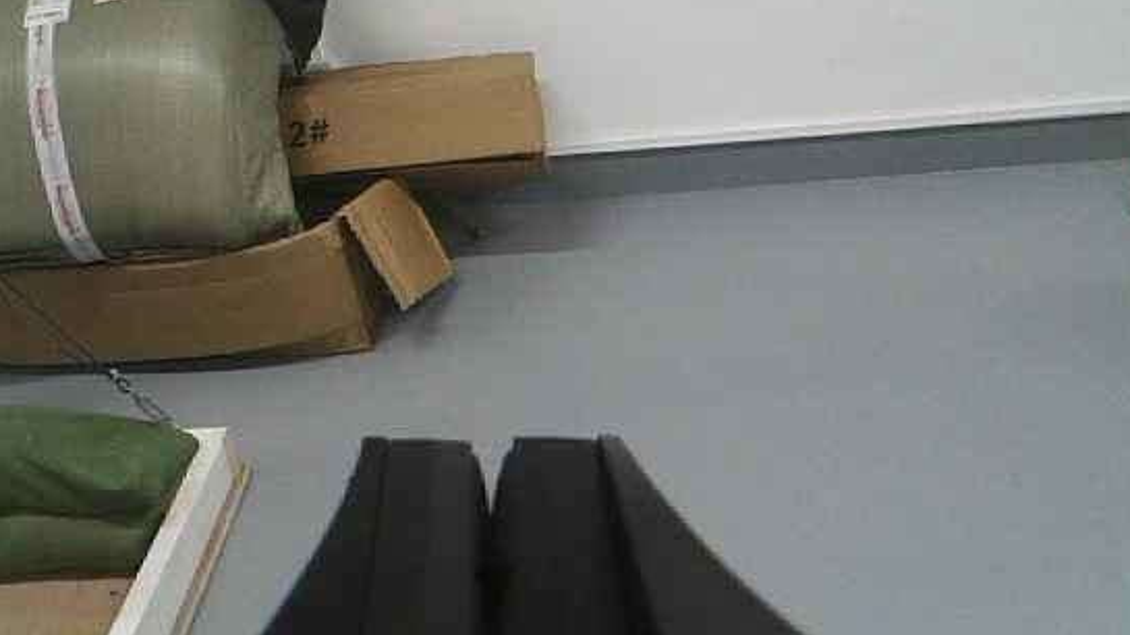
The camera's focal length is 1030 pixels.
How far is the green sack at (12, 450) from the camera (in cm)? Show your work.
Real size ≈ 14.5 cm
Edges: (11, 508), (13, 405)
Apparent size = sqrt((13 - 11)^2 + (508 - 405)^2) = 103 px
Depth = focal length * real size / apparent size = 1030 * 14.5 / 103 = 145.0 cm
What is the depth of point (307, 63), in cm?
212.6
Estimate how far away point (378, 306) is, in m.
1.88
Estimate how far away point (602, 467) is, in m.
0.13
